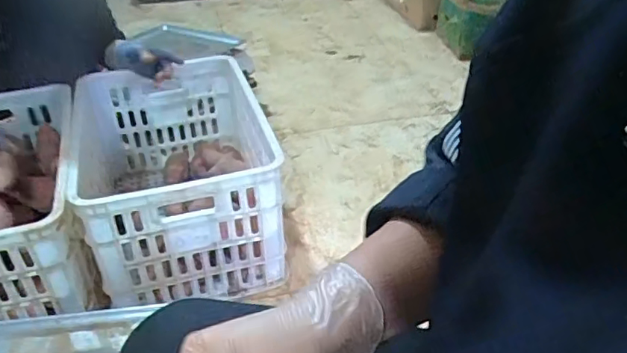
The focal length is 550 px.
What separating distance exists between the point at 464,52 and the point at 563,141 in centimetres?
167.2

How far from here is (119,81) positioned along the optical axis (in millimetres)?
1114

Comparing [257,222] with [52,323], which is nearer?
[52,323]

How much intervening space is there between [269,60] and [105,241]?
1088 mm

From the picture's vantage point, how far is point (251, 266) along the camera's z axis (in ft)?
3.276

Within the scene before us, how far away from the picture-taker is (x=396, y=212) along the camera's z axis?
1.290 ft

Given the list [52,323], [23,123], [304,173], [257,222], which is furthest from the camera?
[304,173]

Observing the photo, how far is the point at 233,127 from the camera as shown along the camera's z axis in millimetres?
1317

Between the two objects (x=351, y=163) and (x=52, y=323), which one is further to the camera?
(x=351, y=163)

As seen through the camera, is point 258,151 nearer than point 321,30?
Yes

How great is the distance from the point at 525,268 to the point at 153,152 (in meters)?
1.138

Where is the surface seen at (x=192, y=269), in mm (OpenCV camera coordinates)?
(-210, 161, 951)

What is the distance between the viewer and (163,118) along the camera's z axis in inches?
48.36

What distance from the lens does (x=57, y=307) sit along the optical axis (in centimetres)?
84.2

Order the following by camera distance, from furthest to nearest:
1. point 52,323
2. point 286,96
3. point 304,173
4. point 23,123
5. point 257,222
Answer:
point 286,96 > point 304,173 > point 23,123 > point 257,222 > point 52,323

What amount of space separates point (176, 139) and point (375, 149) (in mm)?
502

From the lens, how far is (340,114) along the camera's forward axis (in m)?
1.554

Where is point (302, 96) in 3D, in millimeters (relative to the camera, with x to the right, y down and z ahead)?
(-32, -236, 1611)

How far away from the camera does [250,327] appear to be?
31.4 centimetres

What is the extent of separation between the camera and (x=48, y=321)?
2.329ft

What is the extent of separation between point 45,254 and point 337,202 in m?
0.647

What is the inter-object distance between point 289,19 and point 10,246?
1.471 metres

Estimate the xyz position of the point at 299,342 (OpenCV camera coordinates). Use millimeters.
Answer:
(-8, 94, 309)
